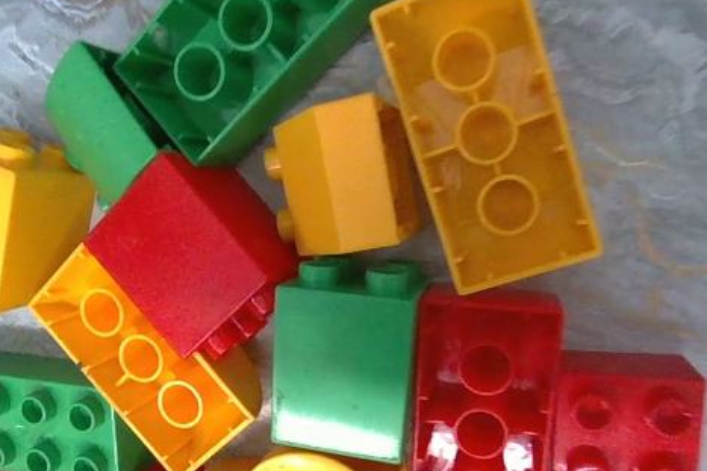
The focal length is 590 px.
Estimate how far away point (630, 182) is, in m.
0.140
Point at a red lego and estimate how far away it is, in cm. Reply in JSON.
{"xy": [188, 241], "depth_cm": 13.6}
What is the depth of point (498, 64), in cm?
12.3
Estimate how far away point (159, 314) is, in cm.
14.2
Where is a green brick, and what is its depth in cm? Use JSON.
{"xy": [265, 14], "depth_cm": 13.5}
